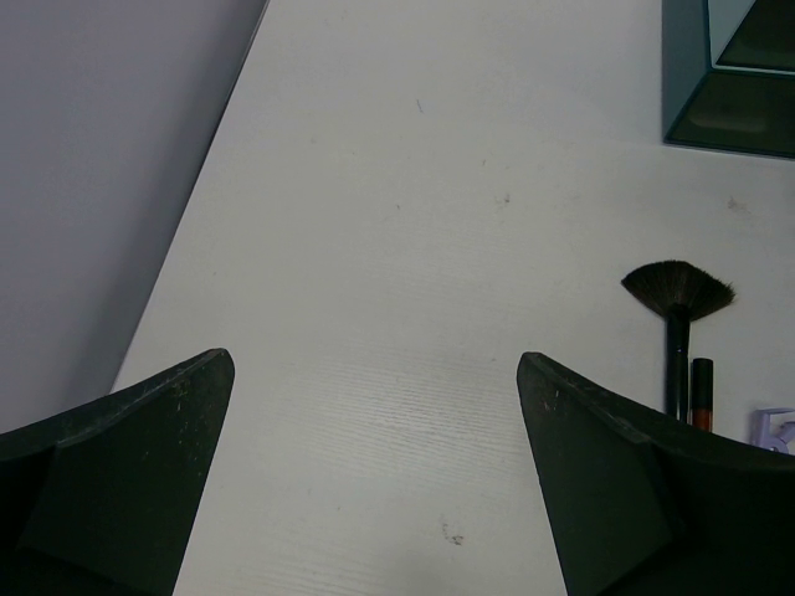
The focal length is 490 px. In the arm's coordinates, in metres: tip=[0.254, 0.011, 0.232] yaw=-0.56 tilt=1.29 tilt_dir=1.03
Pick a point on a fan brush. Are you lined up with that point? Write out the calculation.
Fan brush: pixel (677, 293)
Where the gripper would land if it went straight down: (404, 449)
Gap right in the image ≈ 0.214 m
Gap up in the image ≈ 0.115 m
Image right, in the arm's axes = (cos(yaw), sin(yaw)) = (cos(-0.56), sin(-0.56)) = (0.847, -0.531)
Image up, in the arm's axes = (-sin(yaw), cos(yaw)) = (0.531, 0.847)
Move = gap right × image right + gap up × image up = 0.214 × (0.847, -0.531) + 0.115 × (0.531, 0.847) = (0.242, -0.016) m
Target = tip + move = (0.254, 0.011) + (0.242, -0.016) = (0.496, -0.005) m
Length of the move = √(0.242² + (-0.016)²) = 0.243 m
Lined up (within 0.02 m)? 0.243 ≥ 0.02, so no
